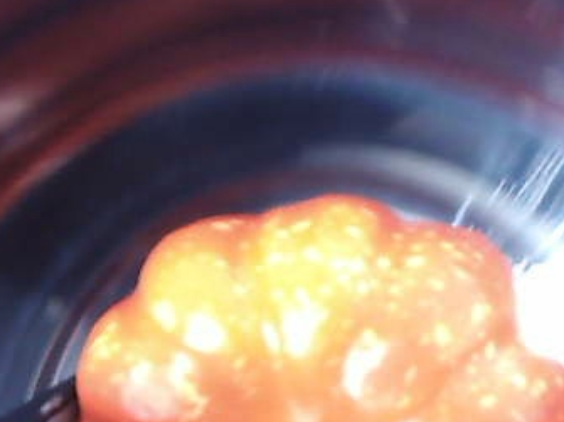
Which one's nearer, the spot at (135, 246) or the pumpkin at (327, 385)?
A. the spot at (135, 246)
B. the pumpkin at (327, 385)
B.
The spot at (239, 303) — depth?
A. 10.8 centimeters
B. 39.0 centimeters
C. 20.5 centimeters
A.
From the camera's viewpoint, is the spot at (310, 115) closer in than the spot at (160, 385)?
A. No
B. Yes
A.
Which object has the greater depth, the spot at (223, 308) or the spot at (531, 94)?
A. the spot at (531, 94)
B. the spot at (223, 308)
A.
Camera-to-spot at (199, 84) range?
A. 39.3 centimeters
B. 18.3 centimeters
B.
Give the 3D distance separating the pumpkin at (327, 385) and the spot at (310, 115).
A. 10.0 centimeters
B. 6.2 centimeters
A.
